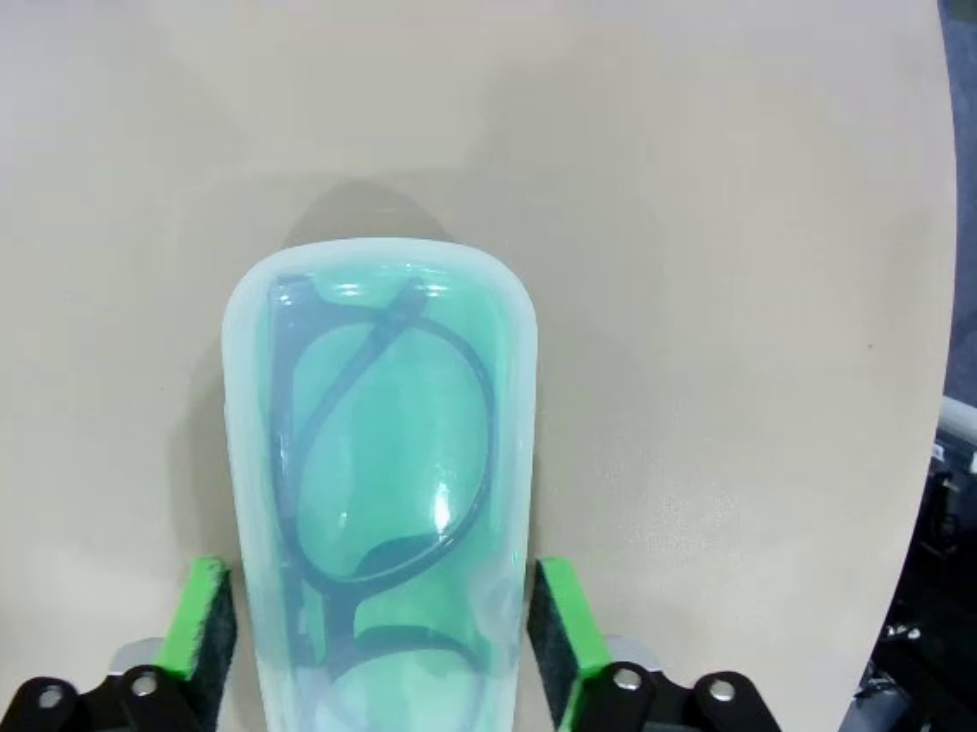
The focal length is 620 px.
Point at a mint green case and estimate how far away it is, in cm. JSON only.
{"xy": [381, 353], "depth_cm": 12.0}
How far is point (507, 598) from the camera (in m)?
0.14
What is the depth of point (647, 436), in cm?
15.2
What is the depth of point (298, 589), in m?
0.13
